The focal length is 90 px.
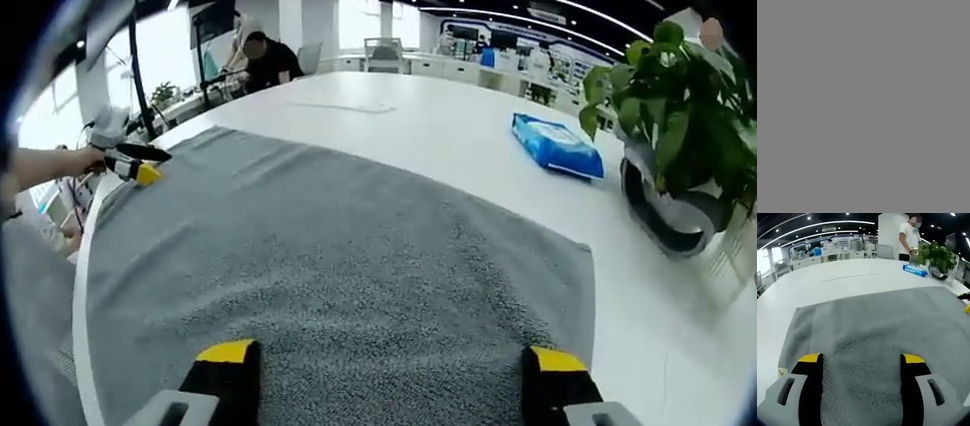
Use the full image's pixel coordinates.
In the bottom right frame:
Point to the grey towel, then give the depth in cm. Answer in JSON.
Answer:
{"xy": [887, 328], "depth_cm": 15.8}

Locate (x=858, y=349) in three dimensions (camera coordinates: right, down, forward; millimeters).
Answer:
(-6, 43, 128)

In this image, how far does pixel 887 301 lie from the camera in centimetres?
21.8

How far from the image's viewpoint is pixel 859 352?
0.125 m

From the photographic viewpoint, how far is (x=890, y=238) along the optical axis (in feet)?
7.578

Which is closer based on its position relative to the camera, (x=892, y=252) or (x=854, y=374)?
(x=854, y=374)

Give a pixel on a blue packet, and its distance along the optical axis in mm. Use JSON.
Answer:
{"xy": [915, 270], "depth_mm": 479}

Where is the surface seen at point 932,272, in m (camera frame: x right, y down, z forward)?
(0.502, -0.331, 0.477)

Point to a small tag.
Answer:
(782, 371)

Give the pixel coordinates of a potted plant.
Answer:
[937,256]

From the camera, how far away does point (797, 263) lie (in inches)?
65.94

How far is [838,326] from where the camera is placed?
6.26 inches

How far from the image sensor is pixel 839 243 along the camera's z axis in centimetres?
403.0

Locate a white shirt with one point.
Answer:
(908, 239)

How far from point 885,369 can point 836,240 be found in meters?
6.203

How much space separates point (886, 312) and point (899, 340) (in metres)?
0.067

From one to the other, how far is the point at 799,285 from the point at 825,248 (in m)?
2.938

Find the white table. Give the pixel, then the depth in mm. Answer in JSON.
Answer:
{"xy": [802, 288], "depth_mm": 295}

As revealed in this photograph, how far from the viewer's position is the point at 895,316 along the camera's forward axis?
0.180 meters

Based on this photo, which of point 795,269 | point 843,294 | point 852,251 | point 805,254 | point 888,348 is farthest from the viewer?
point 805,254

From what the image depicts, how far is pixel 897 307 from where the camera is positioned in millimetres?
202

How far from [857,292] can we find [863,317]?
10.9cm

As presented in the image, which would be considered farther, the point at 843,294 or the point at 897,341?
the point at 843,294
